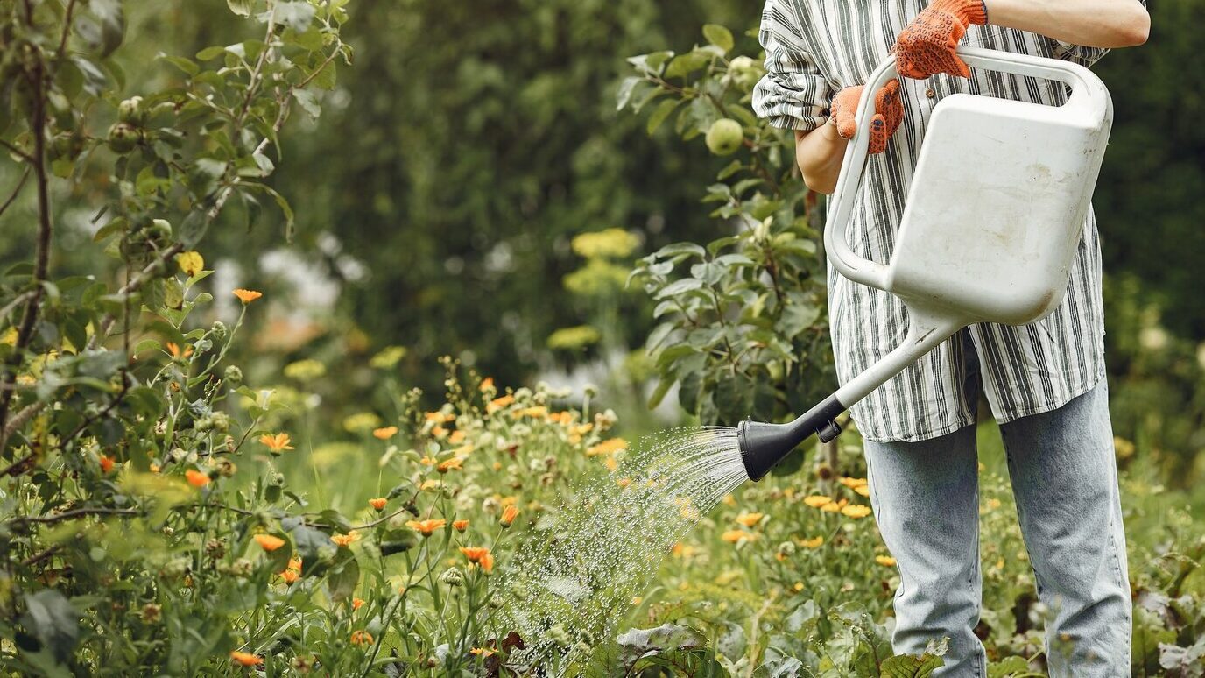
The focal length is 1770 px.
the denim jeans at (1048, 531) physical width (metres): 0.43
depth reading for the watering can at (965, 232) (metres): 2.47
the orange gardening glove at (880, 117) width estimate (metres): 0.10
